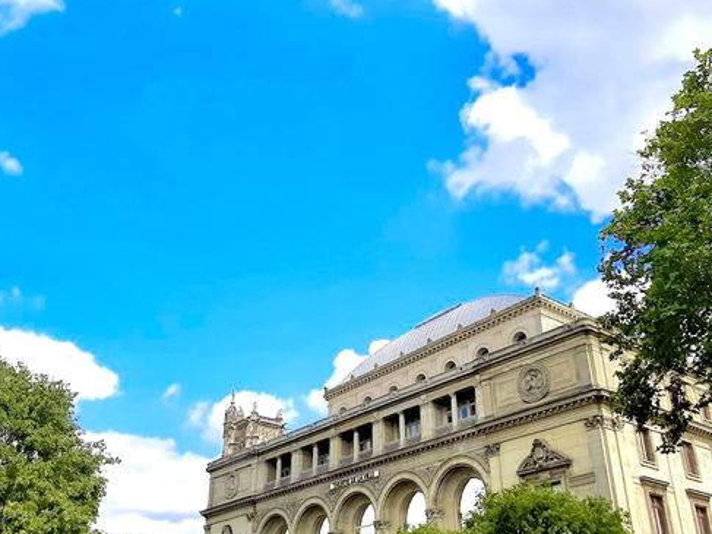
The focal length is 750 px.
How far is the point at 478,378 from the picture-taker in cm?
3892

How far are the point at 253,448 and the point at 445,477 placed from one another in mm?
18392

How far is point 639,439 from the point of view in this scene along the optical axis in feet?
108

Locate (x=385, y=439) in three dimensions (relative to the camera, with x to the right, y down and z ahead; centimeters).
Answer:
(170, 1001, 4325)

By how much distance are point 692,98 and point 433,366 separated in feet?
96.0

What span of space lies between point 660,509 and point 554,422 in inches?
227

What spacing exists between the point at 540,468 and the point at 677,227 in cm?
1924

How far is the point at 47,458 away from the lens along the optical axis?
1062 inches

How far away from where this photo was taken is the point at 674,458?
112ft

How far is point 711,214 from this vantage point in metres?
16.2

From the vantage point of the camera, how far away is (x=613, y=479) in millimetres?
30780

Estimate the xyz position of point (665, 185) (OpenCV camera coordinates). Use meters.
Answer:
(8.01, -2.11, 19.35)

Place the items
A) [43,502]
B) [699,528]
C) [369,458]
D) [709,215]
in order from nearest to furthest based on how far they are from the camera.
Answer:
[709,215]
[43,502]
[699,528]
[369,458]

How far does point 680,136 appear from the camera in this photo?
64.7 ft

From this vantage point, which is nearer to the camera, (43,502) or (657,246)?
(657,246)

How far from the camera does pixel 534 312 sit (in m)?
41.1

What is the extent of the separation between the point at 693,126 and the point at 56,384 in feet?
76.9

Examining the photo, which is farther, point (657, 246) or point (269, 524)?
point (269, 524)

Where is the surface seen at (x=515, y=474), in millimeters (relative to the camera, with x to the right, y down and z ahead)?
(7514, 9788, 34940)

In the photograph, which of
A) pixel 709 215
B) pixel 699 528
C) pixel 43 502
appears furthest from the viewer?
pixel 699 528

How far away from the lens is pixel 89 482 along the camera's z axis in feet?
90.2

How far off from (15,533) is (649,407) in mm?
19988

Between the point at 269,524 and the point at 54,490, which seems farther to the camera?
the point at 269,524
